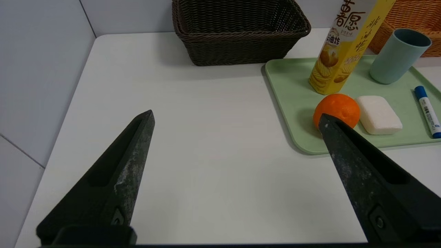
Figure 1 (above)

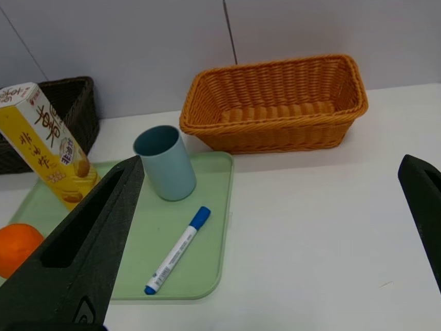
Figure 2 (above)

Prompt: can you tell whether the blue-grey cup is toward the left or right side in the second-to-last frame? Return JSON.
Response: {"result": "right"}

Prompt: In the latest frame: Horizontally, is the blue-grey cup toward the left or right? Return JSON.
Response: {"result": "left"}

